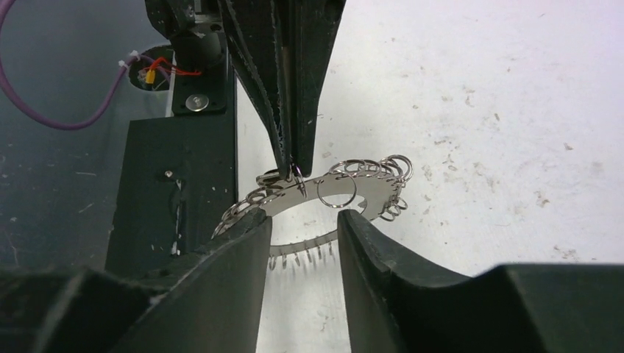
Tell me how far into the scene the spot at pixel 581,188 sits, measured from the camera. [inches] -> Roughly 14.8 in.
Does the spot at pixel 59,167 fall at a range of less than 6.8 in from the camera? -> no
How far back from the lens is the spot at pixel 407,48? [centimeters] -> 48.9 cm, roughly.
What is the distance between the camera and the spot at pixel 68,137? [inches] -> Its depth is about 15.8 in.
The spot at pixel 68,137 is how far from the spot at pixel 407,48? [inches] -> I'd say 19.2 in.
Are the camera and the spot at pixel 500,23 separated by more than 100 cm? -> no
